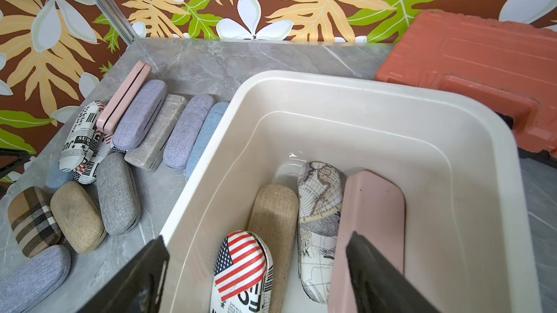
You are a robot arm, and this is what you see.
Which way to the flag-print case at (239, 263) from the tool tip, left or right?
I'm going with left.

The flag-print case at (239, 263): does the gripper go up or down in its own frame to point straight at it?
For pointing at the flag-print case at (239, 263), the required vertical shift in the gripper's frame is down.

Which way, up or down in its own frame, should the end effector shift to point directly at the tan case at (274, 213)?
In the gripper's own frame, pointing straight at the tan case at (274, 213) requires the gripper to move down.

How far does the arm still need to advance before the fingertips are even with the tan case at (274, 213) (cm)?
14.9 cm more.

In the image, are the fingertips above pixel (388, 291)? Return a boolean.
True.

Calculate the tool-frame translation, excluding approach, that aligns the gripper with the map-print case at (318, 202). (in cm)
The sideways and vertical offset from the gripper's axis to the map-print case at (318, 202) is 9.0 cm to the right and 12.8 cm down.

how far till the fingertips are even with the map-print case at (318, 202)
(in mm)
158 mm ahead.

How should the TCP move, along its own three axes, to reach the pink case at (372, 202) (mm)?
The TCP reaches the pink case at (372, 202) after a tool-frame translation of 147 mm to the right, 110 mm down and 140 mm forward.

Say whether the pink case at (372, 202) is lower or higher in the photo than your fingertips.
The pink case at (372, 202) is higher in the photo.

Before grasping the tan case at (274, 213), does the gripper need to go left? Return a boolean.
false

